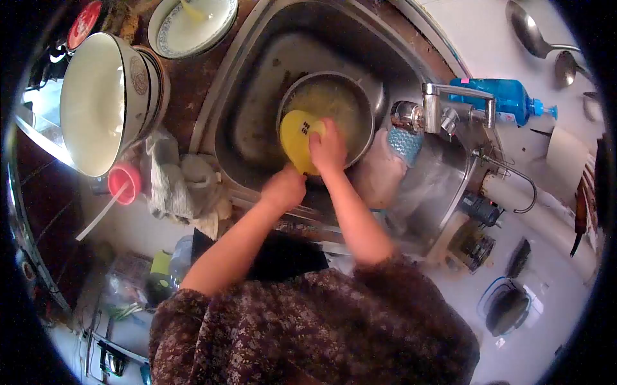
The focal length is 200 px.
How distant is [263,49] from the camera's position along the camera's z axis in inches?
14.85

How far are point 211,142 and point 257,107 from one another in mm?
195

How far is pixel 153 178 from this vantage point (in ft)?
0.719

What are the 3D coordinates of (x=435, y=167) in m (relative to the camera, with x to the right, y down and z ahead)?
(0.428, -0.053, 0.566)

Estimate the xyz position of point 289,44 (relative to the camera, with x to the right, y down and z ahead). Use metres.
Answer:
(-0.046, -0.340, 0.397)

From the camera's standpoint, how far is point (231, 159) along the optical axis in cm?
43.9

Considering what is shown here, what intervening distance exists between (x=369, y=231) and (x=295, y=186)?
6.00 inches

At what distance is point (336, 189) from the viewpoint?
14.07 inches

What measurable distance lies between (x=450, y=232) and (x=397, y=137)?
0.438 metres

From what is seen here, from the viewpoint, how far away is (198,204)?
0.881 ft

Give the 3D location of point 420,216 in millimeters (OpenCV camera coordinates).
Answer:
(384, 116, 595)

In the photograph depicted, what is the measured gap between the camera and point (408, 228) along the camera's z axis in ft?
1.994

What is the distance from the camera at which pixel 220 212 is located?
11.84 inches

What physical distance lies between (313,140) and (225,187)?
0.186m

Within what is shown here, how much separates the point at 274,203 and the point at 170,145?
182 millimetres

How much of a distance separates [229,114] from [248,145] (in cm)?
9.1

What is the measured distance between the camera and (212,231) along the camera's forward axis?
295mm

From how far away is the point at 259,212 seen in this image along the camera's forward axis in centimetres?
27.7
